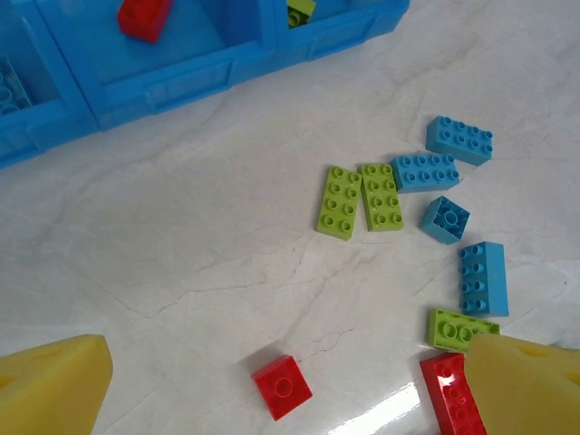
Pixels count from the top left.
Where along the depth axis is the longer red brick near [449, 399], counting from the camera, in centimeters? Somewhere near 27.7cm.
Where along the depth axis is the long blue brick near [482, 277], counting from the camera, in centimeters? Somewhere near 30.7cm.
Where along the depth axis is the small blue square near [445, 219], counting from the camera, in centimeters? Somewhere near 32.1cm.
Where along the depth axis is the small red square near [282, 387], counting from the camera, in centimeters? Somewhere near 25.0cm.
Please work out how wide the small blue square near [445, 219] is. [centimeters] I'd say 3.7cm.
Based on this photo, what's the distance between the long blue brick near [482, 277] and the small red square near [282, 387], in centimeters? I'd say 19.5cm.
